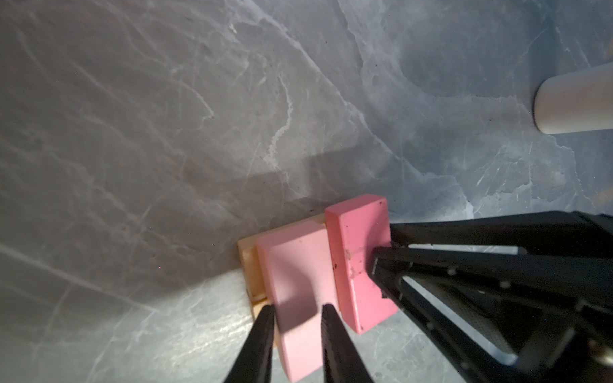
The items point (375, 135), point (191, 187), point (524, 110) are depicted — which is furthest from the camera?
point (524, 110)

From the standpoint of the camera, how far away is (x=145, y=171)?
0.093 meters

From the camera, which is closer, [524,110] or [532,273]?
[532,273]

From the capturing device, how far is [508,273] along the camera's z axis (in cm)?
7.7

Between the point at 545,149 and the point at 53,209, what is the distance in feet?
1.254

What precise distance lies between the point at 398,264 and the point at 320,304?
3.9 centimetres

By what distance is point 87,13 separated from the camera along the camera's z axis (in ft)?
0.260

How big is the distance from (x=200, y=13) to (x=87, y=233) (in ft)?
0.316

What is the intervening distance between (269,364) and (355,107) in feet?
0.410

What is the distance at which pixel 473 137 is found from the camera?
0.188 m

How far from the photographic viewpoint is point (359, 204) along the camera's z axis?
11.1 cm

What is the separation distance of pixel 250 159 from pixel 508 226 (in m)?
0.122

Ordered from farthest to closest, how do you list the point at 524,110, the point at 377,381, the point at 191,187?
1. the point at 524,110
2. the point at 377,381
3. the point at 191,187

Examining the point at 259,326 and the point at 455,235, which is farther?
the point at 455,235

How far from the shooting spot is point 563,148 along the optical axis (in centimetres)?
26.2

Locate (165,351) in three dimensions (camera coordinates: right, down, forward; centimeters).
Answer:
(-6.5, 6.9, 10.4)

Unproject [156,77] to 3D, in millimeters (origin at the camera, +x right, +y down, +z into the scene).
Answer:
(-62, -44, 91)

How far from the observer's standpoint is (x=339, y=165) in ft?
0.441

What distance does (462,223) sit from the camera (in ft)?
0.372

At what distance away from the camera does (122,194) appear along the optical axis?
9.0cm

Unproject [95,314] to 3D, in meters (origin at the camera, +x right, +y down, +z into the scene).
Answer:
(-0.087, 0.047, 0.090)
